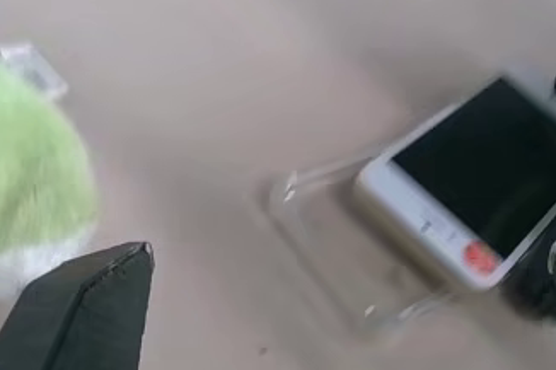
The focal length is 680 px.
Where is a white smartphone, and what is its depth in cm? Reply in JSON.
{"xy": [469, 188], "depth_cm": 22.7}
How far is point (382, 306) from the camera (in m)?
0.21
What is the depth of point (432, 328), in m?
0.21
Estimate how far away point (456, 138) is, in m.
0.24
